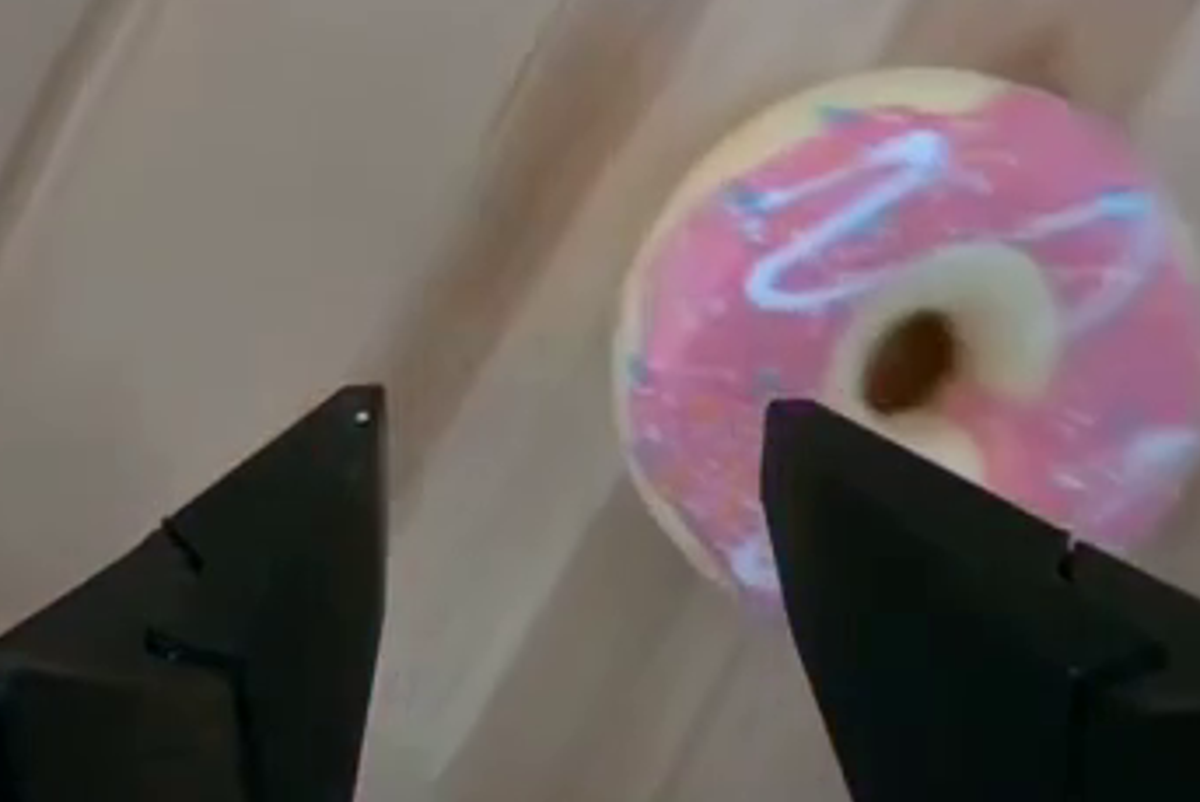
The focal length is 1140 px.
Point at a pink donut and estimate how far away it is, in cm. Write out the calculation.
Pixel: (925, 320)
Opposite edges: (617, 377), (1192, 273)
Span in pixels = √((1192 − 617)² + (377 − 273)²) = 584 px
Real span ≈ 8.0 cm
Distance from the camera = focal length × real span / span in pixels = 1140 × 8.0 / 584 = 15.6 cm
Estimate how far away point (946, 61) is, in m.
0.162
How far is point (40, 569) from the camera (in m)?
0.167
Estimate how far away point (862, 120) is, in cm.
14.8
